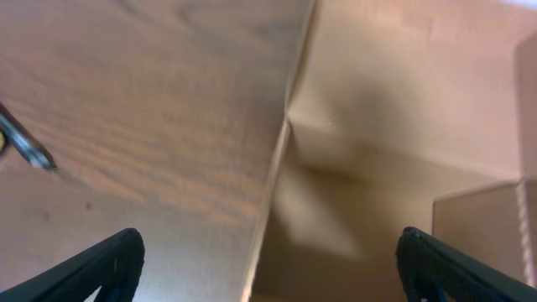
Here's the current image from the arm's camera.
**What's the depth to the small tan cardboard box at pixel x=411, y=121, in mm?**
Roughly 220 mm

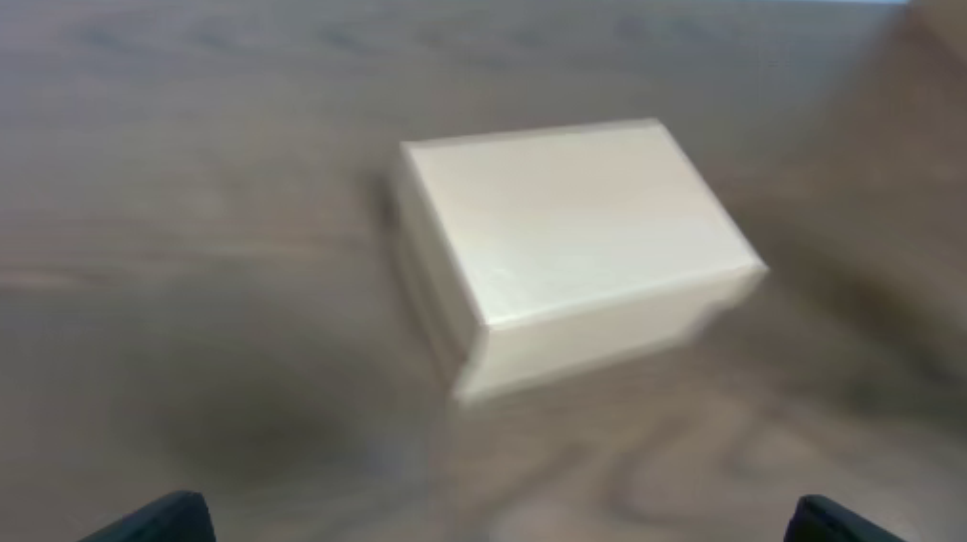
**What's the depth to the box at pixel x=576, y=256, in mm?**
Roughly 355 mm

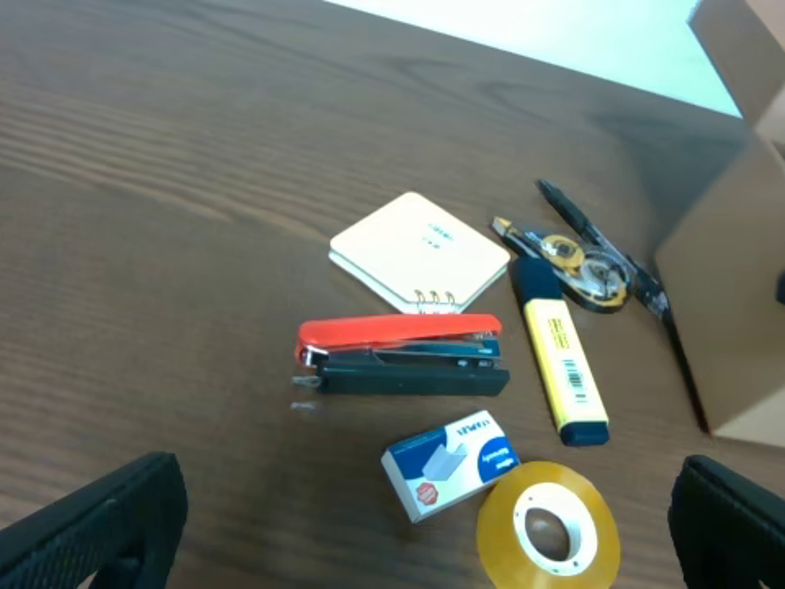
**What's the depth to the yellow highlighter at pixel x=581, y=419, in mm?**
Roughly 253 mm

